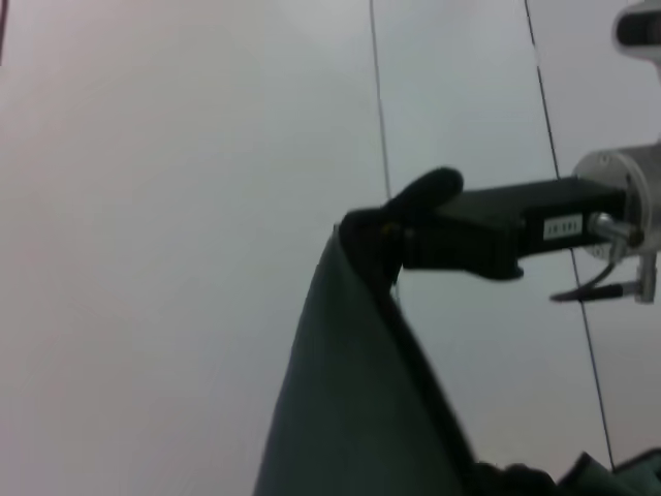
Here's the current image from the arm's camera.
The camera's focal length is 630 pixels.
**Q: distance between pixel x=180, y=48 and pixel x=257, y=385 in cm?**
My estimate is 31 centimetres.

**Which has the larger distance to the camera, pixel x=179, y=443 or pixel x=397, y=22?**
It's pixel x=397, y=22.

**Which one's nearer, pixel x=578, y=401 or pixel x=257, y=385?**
It's pixel x=257, y=385.

